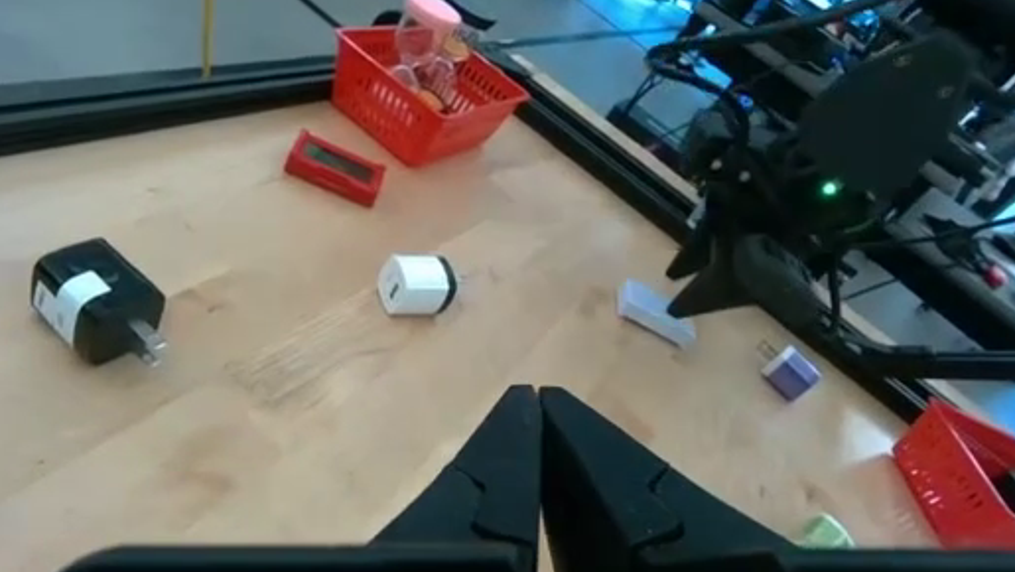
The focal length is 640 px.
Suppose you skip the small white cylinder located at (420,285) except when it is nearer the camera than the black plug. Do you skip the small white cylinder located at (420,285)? yes
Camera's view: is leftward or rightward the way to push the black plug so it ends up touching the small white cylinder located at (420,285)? rightward
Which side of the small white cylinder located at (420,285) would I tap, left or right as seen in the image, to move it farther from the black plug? left
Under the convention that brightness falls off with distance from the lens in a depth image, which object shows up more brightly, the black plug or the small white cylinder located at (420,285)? the black plug
